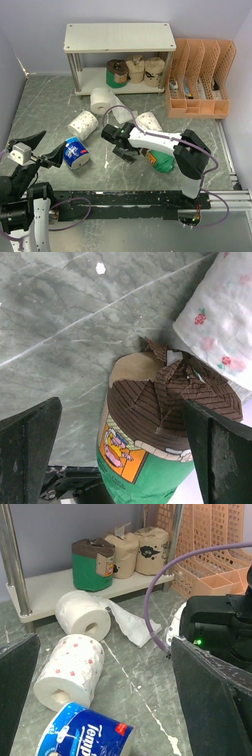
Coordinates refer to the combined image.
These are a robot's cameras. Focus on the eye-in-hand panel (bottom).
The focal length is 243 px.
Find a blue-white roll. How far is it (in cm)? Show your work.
Position in the image: (83, 736)
Endpoints: (45, 730), (133, 730)
Size in the image = 133 − 45 = 88 px
Actual size ≈ 12.5 cm
Depth = focal length × actual size ÷ size in the image = 243 × 12.5 ÷ 88 = 34.5 cm
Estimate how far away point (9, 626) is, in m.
0.66
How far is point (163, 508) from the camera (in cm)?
79.7
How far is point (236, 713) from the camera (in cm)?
7.2
